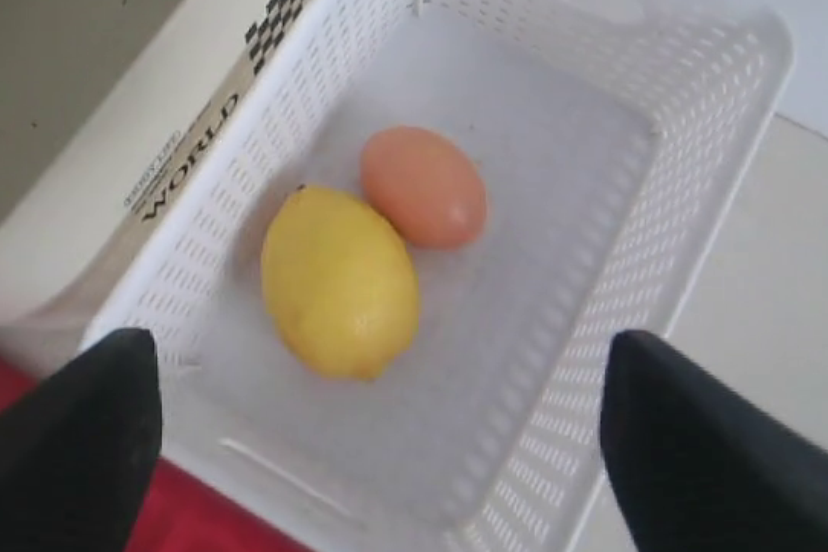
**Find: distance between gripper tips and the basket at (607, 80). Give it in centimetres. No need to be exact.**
Around 23cm

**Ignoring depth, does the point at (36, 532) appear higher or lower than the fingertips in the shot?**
Lower

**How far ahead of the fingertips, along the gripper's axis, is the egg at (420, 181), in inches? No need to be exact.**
Around 6in

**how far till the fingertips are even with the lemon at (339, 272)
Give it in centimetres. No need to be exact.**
Around 13cm

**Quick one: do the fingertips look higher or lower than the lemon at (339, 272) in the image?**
Lower

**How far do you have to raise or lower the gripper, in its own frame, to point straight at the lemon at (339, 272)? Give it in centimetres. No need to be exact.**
Down 5cm

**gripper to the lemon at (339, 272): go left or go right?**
Left

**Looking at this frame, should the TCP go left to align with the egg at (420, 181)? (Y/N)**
N

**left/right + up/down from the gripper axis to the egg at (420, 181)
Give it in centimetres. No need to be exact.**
Right 2cm; down 3cm

